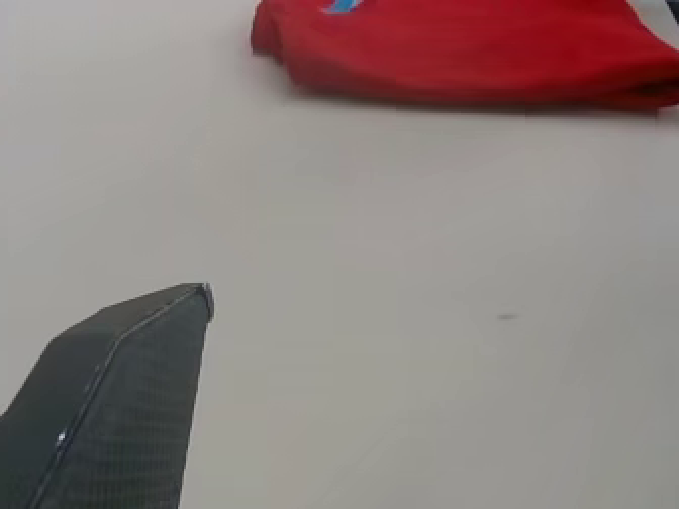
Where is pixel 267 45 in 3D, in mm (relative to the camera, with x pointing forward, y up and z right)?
(396, 104, -35)

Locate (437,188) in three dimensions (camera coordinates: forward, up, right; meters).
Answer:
(0.295, 0.025, 0.037)

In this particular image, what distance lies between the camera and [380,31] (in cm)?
40.3

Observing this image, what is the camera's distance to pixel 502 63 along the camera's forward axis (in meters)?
0.379

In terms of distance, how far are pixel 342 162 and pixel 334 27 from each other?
0.391 ft

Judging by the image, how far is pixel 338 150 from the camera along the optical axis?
1.032ft

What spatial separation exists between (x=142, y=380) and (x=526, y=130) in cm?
29.2

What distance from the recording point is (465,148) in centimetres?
32.5

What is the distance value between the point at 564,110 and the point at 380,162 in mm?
110

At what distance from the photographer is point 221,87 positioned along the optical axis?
14.09 inches

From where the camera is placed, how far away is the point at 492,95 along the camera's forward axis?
1.187 ft

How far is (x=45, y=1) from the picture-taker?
434 mm

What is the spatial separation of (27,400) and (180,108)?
28.0cm

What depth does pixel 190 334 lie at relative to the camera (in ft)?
0.316

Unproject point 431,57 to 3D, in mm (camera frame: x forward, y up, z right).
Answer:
(382, 95, 45)

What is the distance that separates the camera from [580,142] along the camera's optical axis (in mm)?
340
